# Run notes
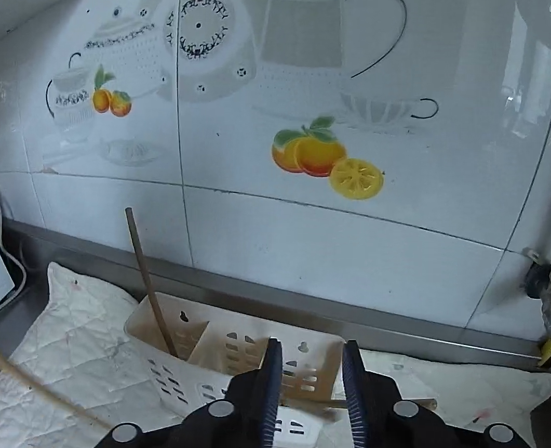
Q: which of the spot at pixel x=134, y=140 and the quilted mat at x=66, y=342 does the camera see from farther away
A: The quilted mat at x=66, y=342.
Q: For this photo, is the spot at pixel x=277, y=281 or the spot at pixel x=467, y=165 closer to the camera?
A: The spot at pixel x=467, y=165.
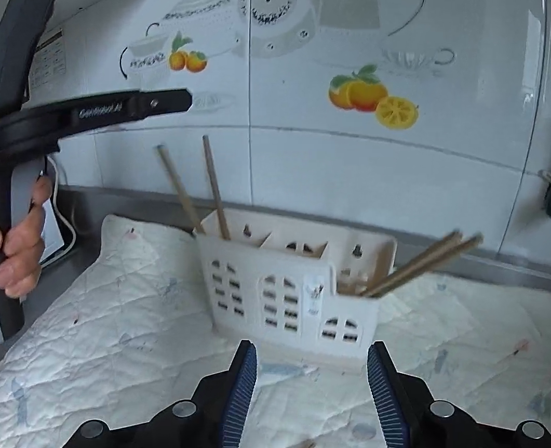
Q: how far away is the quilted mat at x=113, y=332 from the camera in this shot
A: Approx. 377 mm.
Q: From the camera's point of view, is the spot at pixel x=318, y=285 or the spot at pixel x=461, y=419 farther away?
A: The spot at pixel x=318, y=285.
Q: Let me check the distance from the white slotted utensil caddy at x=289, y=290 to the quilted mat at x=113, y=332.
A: Approx. 263 mm.
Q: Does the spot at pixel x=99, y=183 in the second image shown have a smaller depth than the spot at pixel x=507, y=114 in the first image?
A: No.
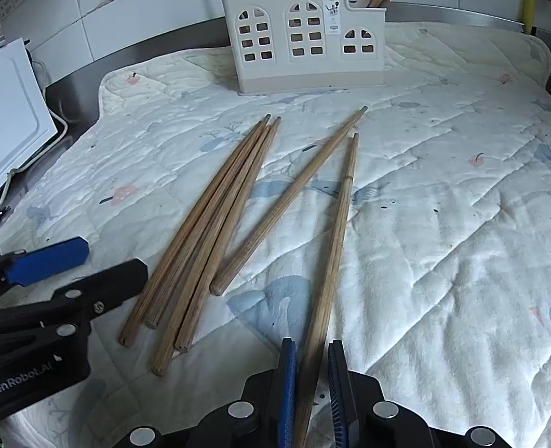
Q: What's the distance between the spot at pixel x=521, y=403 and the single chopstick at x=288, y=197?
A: Approx. 172 mm.
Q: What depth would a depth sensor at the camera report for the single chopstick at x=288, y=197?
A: Approx. 205 mm.
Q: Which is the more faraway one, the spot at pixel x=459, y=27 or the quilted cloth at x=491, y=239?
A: The spot at pixel x=459, y=27.
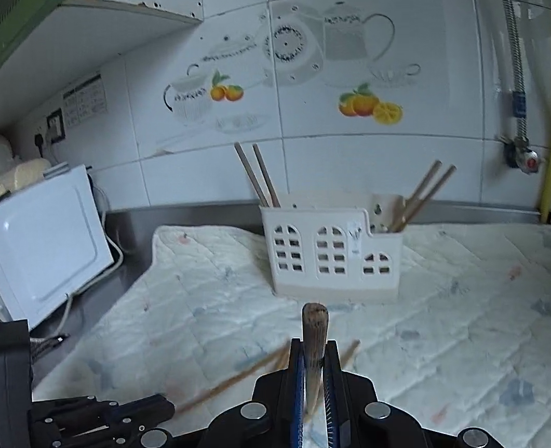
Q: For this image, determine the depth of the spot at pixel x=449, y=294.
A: Approx. 417 mm.
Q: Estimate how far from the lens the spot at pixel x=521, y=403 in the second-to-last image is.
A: Approx. 82 mm.
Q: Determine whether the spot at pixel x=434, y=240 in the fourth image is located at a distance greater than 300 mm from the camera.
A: Yes.
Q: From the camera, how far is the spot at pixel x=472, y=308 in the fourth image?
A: Approx. 376 mm.
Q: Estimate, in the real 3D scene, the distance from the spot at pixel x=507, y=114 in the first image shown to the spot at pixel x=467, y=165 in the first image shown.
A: Approx. 58 mm.
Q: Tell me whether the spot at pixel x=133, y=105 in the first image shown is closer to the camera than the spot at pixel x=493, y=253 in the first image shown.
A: No.
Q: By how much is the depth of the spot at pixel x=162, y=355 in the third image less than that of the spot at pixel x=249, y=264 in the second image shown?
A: 166 mm.
